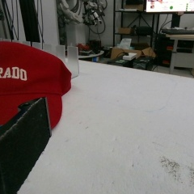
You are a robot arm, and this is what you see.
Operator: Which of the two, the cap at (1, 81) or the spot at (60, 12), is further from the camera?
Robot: The spot at (60, 12)
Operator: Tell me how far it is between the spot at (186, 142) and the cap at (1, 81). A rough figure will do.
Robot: 27 centimeters
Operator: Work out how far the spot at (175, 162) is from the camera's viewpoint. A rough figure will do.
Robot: 17 centimeters
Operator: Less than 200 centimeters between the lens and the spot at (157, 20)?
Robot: Nope
